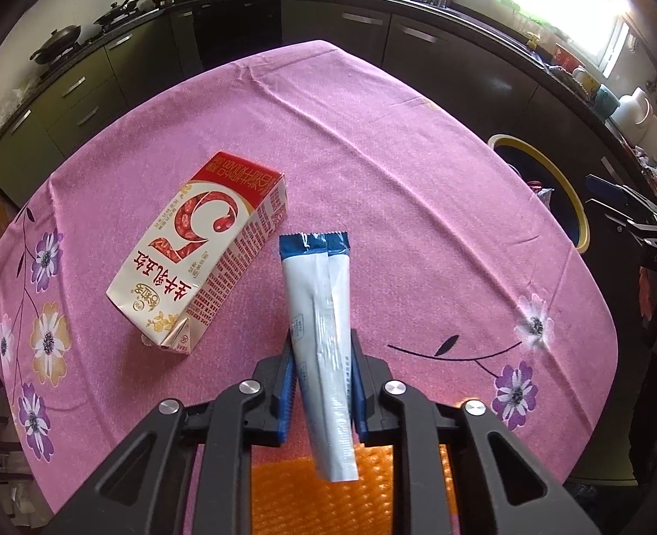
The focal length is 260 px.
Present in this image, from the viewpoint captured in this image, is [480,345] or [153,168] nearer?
[480,345]

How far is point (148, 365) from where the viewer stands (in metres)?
0.125

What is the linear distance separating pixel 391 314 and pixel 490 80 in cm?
66.9

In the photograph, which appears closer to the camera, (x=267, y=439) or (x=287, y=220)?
(x=267, y=439)

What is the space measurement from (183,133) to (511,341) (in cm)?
33.2

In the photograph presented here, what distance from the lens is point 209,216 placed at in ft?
0.420

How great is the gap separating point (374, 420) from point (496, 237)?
0.597ft

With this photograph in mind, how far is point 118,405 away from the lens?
11.0 cm

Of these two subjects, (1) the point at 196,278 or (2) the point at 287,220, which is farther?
(2) the point at 287,220

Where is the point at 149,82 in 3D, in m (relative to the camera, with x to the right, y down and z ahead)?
(-0.999, -1.055, 0.947)

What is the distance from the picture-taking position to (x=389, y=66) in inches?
22.87

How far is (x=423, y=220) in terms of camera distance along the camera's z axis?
18.1cm

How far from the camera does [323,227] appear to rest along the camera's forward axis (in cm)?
17.2

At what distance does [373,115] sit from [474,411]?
26.1 cm

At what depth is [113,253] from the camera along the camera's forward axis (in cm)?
15.2

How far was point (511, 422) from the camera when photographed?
0.403 ft

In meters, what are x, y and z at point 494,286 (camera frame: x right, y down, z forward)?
(0.120, 0.013, 0.163)
